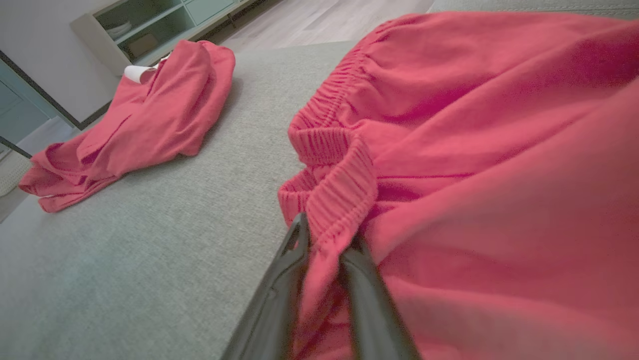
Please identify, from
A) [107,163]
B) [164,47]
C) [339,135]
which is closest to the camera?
[339,135]

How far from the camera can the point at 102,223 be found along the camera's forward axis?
190 mm

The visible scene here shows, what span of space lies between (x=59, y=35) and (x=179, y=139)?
6.665 ft

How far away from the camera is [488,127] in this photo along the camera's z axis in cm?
9.4

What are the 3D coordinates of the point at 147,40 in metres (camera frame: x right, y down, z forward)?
(-1.182, -1.097, 1.638)

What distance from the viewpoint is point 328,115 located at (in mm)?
120

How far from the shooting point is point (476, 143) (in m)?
0.092

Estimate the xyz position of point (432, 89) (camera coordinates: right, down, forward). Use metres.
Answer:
(0.053, -0.052, 0.115)

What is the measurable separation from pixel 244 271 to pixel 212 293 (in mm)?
19

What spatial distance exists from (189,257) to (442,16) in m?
0.184

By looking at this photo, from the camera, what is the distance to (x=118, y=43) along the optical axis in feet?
4.910

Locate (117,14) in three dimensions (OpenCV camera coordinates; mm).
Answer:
(-1280, -1174, 1476)

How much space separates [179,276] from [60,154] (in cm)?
21.3

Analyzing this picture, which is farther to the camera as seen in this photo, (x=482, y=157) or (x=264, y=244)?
(x=264, y=244)

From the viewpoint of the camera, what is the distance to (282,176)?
152 mm

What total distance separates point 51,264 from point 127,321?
12.1 centimetres

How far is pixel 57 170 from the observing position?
21.9 cm

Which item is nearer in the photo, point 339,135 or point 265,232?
point 339,135

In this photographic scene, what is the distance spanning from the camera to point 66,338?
0.138 metres

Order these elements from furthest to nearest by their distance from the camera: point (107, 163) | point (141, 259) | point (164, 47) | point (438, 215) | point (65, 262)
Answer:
point (164, 47)
point (107, 163)
point (65, 262)
point (141, 259)
point (438, 215)

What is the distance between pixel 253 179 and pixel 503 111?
0.133 metres

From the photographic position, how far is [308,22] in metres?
1.588

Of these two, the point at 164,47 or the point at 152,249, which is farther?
the point at 164,47
